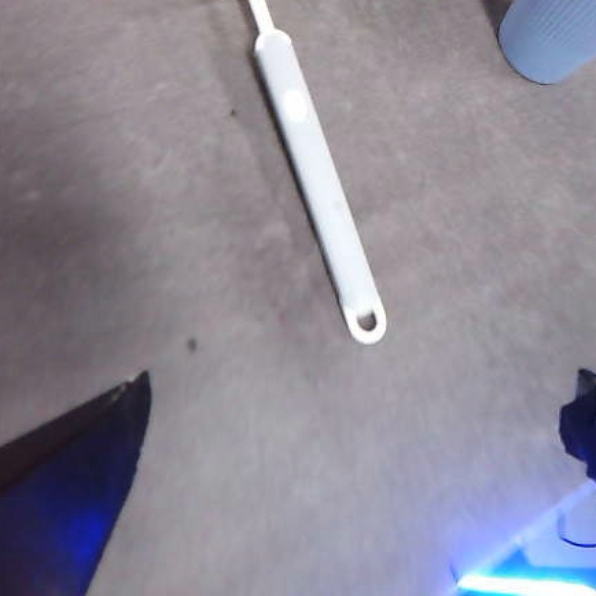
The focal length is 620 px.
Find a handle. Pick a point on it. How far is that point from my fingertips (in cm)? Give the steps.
Where the fingertips would meet: pixel (362, 393), depth ≈ 13.3 cm
Handle: pixel (275, 52), depth ≈ 31.8 cm
Forward = object depth − fingertip depth = 31.8 − 13.3 = 18.5 cm
Right of the fingertips ≈ -4.5 cm
Down from the fingertips ≈ -13.6 cm
Total distance = √(forward² + right² + down²) = √(18.5² + (-4.5)² + (-13.6)²) = 23.4 cm
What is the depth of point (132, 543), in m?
0.083
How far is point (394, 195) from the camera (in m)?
0.341
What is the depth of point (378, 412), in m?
0.301
